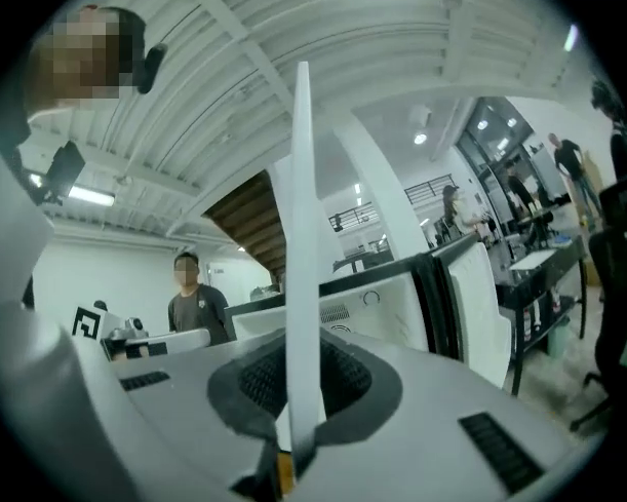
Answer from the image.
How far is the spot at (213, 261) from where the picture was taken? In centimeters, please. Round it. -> approx. 339 cm
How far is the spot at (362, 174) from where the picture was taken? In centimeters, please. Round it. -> approx. 111 cm
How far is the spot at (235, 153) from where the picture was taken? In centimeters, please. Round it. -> approx. 159 cm
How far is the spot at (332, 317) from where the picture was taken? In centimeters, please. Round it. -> approx. 46 cm
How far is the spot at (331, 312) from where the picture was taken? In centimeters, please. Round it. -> approx. 46 cm
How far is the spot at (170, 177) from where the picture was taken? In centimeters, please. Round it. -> approx. 143 cm
